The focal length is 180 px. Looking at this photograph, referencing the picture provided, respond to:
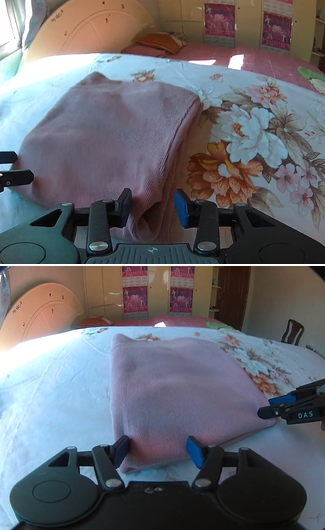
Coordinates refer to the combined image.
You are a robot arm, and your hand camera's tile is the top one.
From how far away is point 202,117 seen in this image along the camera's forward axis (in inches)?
11.66

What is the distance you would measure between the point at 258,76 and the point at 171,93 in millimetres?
269

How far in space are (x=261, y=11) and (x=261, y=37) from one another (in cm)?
36.8

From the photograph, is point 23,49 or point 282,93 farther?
point 23,49

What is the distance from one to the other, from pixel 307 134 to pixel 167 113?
0.794 feet

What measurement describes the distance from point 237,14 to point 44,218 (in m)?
2.540

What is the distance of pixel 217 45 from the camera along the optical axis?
2.199 meters

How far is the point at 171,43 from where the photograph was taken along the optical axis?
1.615m

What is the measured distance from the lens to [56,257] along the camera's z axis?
0.137ft

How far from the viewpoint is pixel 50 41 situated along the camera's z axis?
0.878 metres

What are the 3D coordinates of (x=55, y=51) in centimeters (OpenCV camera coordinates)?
(-65.4, -51.8, 93.2)

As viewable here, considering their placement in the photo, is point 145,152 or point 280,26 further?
point 280,26

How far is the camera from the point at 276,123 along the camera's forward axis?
0.895 ft

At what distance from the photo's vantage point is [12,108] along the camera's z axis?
0.388 metres

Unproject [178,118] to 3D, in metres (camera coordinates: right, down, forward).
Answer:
(0.021, -0.018, 0.242)

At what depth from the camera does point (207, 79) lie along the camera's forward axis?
401mm

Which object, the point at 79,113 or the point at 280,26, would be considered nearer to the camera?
the point at 79,113

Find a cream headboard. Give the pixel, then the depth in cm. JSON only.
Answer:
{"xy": [93, 35], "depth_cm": 119.8}
